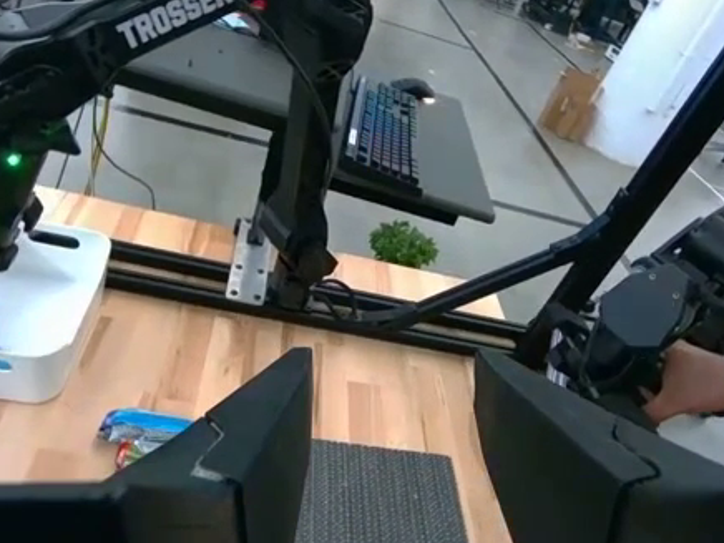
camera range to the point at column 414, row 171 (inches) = 38
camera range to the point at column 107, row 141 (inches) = 93
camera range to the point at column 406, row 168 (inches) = 38
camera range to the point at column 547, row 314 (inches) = 29
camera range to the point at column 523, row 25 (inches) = 236
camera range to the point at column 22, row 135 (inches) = 15
